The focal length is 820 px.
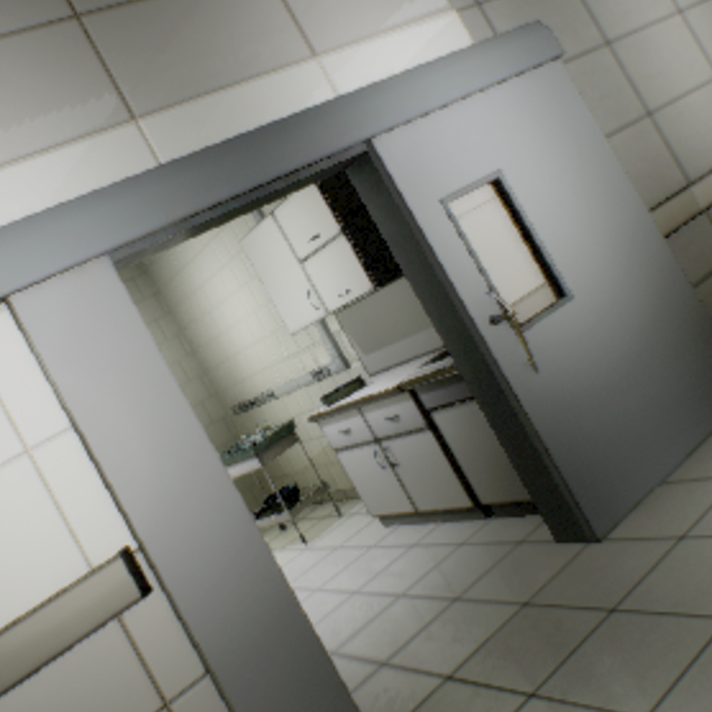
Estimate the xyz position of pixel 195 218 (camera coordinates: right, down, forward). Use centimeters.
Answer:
(-66, -57, 328)

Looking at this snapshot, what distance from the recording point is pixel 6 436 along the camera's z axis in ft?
9.13

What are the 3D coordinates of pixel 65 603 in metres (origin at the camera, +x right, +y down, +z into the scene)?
(-0.98, 0.82, 2.72)

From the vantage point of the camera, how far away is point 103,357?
292 cm

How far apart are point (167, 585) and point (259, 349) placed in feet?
15.0

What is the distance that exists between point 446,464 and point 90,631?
8.67ft

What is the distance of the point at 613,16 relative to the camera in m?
5.00

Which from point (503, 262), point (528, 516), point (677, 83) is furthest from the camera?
point (677, 83)

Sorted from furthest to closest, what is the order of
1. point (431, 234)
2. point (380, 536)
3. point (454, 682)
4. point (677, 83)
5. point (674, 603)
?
point (380, 536) → point (677, 83) → point (431, 234) → point (454, 682) → point (674, 603)

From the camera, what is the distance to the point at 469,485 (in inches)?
196

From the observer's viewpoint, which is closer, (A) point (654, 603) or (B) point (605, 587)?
(A) point (654, 603)

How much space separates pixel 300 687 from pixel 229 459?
12.5 ft

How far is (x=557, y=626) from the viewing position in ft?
11.1

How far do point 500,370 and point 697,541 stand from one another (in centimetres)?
105

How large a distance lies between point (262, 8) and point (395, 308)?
2.38 meters

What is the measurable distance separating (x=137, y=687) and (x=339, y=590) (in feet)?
7.96

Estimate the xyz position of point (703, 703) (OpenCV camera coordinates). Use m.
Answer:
(0.99, 1.00, 2.54)

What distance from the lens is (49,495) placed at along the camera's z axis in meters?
2.82

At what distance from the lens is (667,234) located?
184 inches

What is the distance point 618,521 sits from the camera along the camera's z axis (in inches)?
157

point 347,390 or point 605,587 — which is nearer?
point 605,587

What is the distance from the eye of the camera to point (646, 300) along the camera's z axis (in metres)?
4.42

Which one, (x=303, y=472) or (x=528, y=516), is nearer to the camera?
(x=528, y=516)
